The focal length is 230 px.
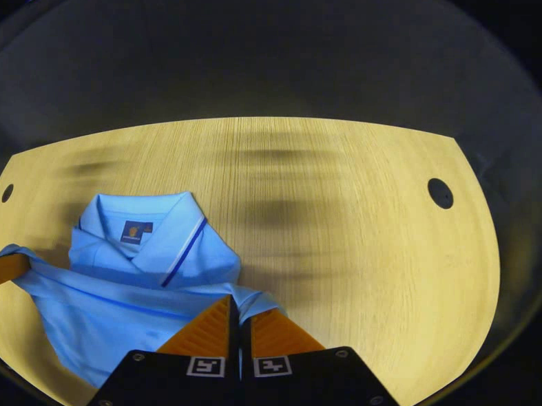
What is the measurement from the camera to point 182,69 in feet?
0.666

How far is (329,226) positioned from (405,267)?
0.356 feet

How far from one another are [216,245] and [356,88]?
11.11 inches

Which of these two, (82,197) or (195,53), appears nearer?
(195,53)

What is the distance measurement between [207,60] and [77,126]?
11.31 inches

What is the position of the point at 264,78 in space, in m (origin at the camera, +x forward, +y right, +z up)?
(0.235, -0.002, 0.174)

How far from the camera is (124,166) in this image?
269mm

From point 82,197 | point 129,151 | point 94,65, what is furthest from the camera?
point 129,151

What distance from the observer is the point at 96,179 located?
0.833ft

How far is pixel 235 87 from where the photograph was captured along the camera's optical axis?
0.814ft

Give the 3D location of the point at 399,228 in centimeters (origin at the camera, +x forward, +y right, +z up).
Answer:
(23.2, 15.5, -3.3)

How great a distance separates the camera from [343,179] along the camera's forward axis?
10.50 inches

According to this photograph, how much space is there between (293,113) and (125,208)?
283 mm

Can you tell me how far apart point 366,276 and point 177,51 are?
340mm

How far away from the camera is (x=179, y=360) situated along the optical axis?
0.060 m

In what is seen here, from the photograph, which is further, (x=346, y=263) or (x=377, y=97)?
(x=377, y=97)

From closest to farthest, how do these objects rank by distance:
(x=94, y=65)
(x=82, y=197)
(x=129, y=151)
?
(x=94, y=65) < (x=82, y=197) < (x=129, y=151)

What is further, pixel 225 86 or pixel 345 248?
pixel 225 86

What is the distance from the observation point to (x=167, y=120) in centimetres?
30.6

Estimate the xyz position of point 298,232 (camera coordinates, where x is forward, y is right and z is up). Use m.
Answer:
(0.226, 0.029, -0.034)

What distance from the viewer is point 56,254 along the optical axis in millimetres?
183

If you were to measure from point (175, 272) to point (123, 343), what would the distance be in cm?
10.5

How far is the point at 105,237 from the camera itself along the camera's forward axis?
20.1 centimetres
